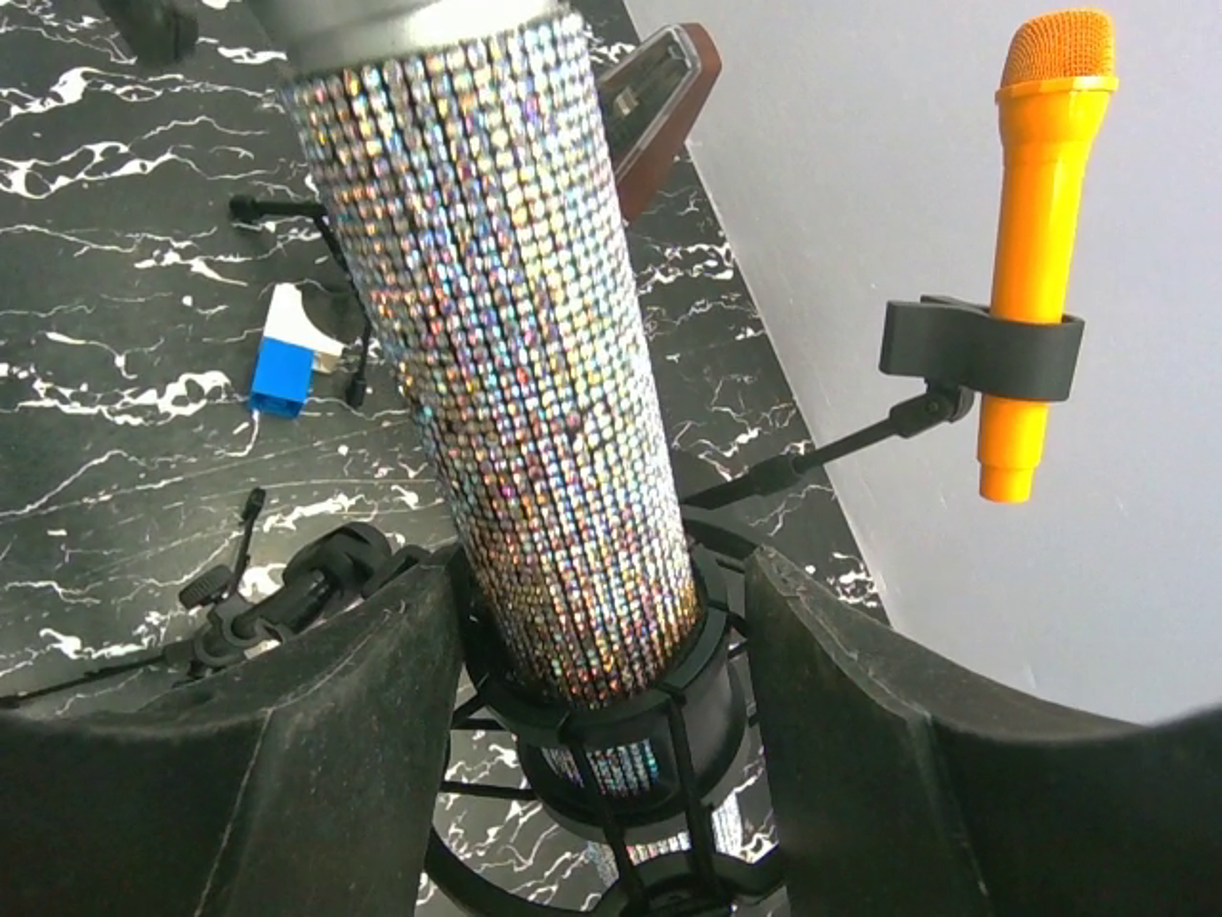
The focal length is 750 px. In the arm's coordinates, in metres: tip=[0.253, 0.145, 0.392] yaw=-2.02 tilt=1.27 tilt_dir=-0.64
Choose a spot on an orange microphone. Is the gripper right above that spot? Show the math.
Orange microphone: pixel (1058, 77)
Where the gripper would land: (604, 565)
Gap right in the picture ≈ 0.225 m
Gap up in the picture ≈ 0.242 m
Picture right, in the arm's axes = (cos(yaw), sin(yaw)) = (cos(-2.02), sin(-2.02)) = (-0.434, -0.901)
Picture up, in the arm's axes = (-sin(yaw), cos(yaw)) = (0.901, -0.434)
Move = gap right × picture right + gap up × picture up = 0.225 × (-0.434, -0.901) + 0.242 × (0.901, -0.434) = (0.120, -0.308) m
Target = tip + move = (0.253, 0.145) + (0.120, -0.308) = (0.373, -0.163) m
Distance to move = √(0.120² + (-0.308)²) = 0.331 m
Lined up (within 0.02 m)? 0.331 ≥ 0.02, so no
